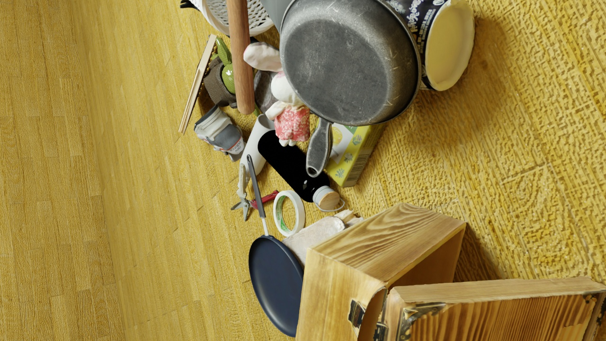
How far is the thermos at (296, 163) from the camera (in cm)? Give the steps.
Opposite edges: (263, 135), (336, 209)
Actual size across the line of sight ≈ 19.1 cm
Size in pixels = √((336 - 263)² + (209 - 135)²) = 104 px
Focal length ≈ 430 px
Depth = focal length × actual size / size in pixels = 430 × 19.1 / 104 = 79.0 cm
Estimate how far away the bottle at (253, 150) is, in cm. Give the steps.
Opposite edges: (268, 119), (241, 189)
Actual size across the line of sight ≈ 16.3 cm
Size in pixels = √((268 - 241)² + (189 - 119)²) = 75 px
Depth = focal length × actual size / size in pixels = 430 × 16.3 / 75 = 93.5 cm
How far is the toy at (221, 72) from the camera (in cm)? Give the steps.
Opposite edges: (216, 36), (224, 106)
Actual size across the line of sight ≈ 15.7 cm
Size in pixels = √((224 - 216)² + (106 - 36)²) = 70 px
Depth = focal length × actual size / size in pixels = 430 × 15.7 / 70 = 96.4 cm
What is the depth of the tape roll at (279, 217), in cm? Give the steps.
Opposite edges: (288, 190), (288, 236)
Actual size across the line of sight ≈ 9.5 cm
Size in pixels = 236 - 190 = 46 px
Depth = focal length × actual size / size in pixels = 430 × 9.5 / 46 = 88.8 cm
